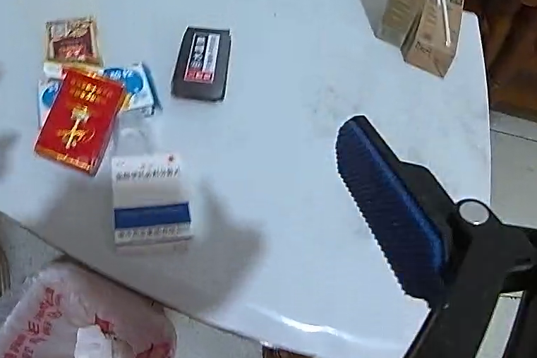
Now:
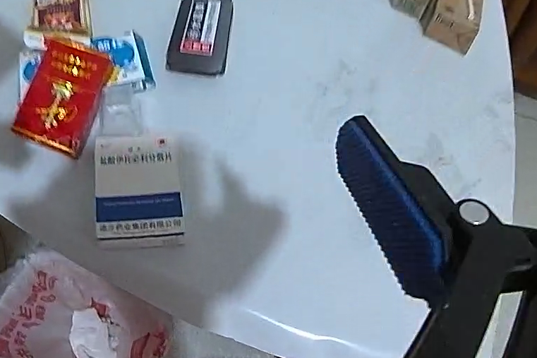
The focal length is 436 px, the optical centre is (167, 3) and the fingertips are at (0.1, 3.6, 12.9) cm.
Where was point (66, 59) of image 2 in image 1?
[83, 87]
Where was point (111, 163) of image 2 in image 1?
[126, 178]
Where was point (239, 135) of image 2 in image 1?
[240, 152]
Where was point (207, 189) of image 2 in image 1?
[212, 199]
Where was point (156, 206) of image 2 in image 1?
[167, 215]
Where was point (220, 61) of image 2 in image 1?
[220, 88]
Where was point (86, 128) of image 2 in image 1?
[103, 148]
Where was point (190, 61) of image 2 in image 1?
[194, 89]
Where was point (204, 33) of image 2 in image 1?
[205, 63]
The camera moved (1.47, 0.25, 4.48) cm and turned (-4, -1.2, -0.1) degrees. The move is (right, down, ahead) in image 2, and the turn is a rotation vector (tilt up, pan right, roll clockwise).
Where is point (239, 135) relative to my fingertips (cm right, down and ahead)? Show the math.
In image 1: (240, 152)
Lens distortion: too large to triangulate
Depth ≈ 33.9 cm
Right of the camera ≈ 5.8 cm
Down from the camera ≈ 10.7 cm
From the fingertips = (right, down, depth) - fingertips = (5.8, 10.7, 33.9) - (0.1, 3.6, 12.9) = (5.7, 7.1, 21.0) cm
Between the fingers? no
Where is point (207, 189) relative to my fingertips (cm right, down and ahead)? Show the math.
In image 1: (212, 199)
Lens distortion: too large to triangulate
Depth ≈ 30.6 cm
Right of the camera ≈ 3.0 cm
Down from the camera ≈ 14.0 cm
From the fingertips = (right, down, depth) - fingertips = (3.0, 14.0, 30.6) - (0.1, 3.6, 12.9) = (2.9, 10.4, 17.7) cm
Between the fingers? no
